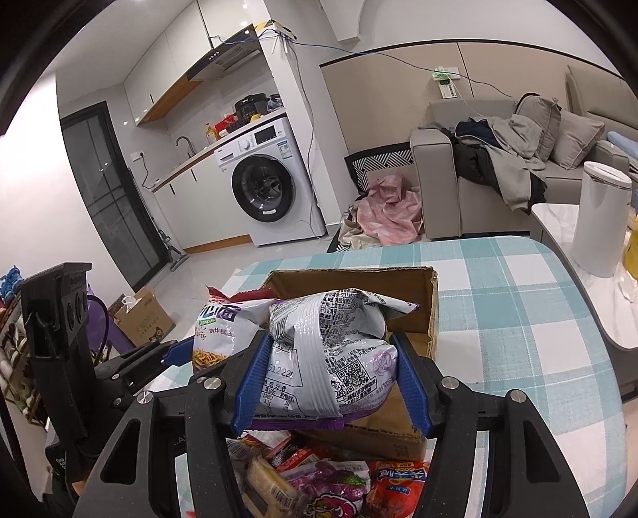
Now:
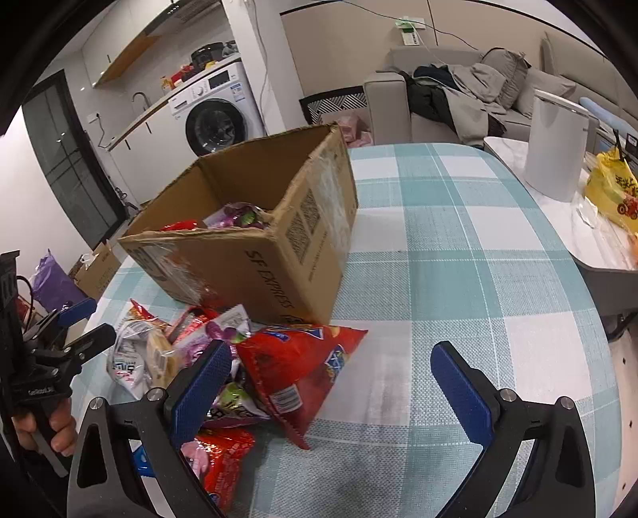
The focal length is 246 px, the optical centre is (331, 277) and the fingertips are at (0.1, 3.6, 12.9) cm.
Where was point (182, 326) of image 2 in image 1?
[283, 452]
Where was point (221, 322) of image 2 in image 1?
[338, 465]
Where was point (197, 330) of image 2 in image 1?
[306, 463]
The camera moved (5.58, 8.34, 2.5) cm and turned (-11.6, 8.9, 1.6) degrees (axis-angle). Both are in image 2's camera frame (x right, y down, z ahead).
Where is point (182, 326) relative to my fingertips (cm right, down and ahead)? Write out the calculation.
In image 1: (283, 452)
Lens distortion: too large to triangulate
Depth ≈ 17.4 cm
Right of the camera ≈ -12.4 cm
Down from the camera ≈ 4.1 cm
From the fingertips = (right, down, depth) - fingertips = (-12.4, 4.1, 17.4) - (0.1, 3.6, 12.9) = (-12.5, 0.5, 4.5) cm
Between the fingers? no
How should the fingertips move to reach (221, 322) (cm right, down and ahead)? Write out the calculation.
In image 1: (338, 465)
Lens distortion: too large to triangulate
Depth ≈ 15.1 cm
Right of the camera ≈ -7.3 cm
Down from the camera ≈ 3.0 cm
From the fingertips = (right, down, depth) - fingertips = (-7.3, 3.0, 15.1) - (0.1, 3.6, 12.9) = (-7.4, -0.6, 2.2) cm
Between the fingers? no
